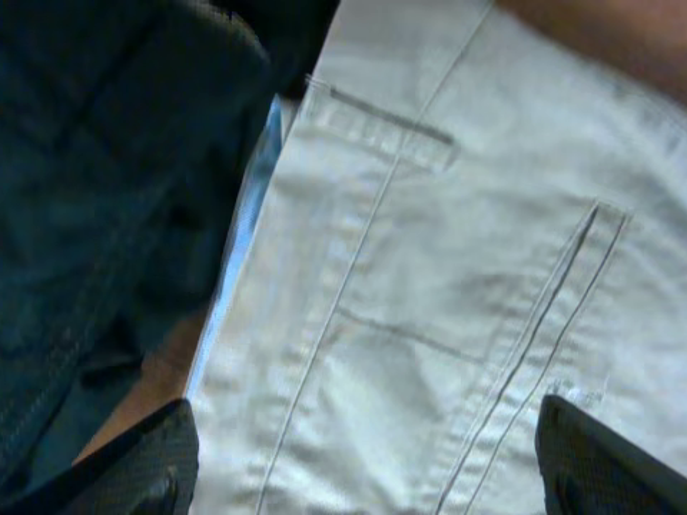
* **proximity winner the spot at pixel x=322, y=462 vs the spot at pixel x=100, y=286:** The spot at pixel x=100, y=286.
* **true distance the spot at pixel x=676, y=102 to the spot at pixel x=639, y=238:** 0.056m.
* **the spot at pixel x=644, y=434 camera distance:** 0.203m.
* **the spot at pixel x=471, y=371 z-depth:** 0.197m.
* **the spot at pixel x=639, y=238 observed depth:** 0.187m.
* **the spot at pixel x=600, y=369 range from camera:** 0.197m.
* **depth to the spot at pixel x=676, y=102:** 0.179m.
